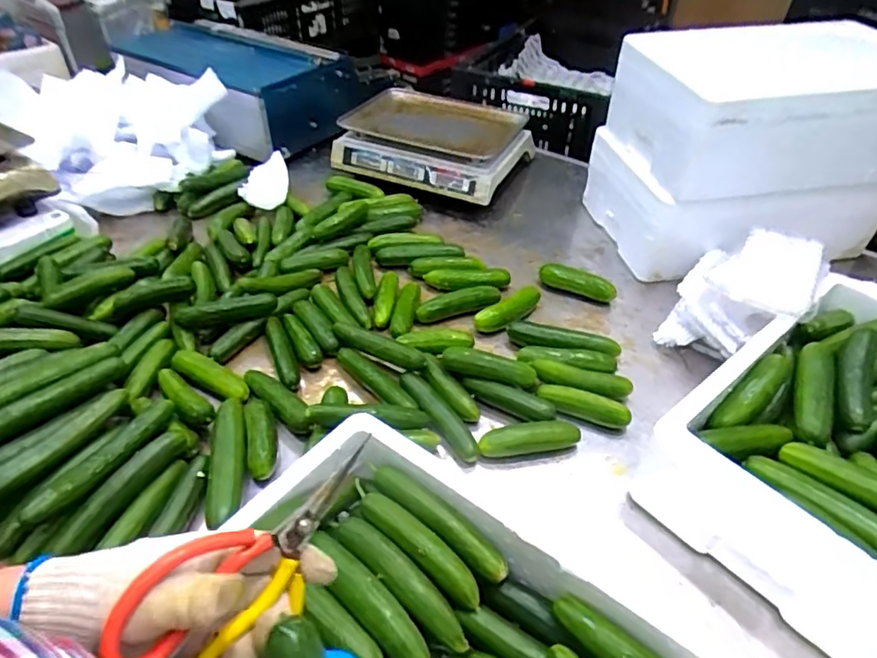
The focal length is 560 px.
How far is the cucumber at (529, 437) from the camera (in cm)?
68.8
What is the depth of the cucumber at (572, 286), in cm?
93.1
